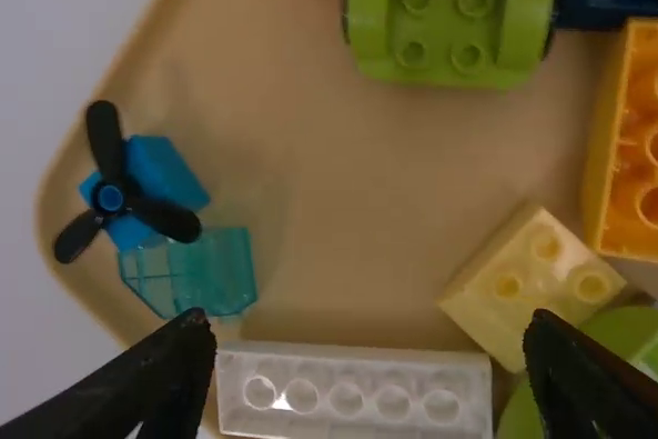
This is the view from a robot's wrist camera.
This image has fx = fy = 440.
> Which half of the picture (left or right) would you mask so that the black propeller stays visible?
right
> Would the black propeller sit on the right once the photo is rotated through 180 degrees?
yes
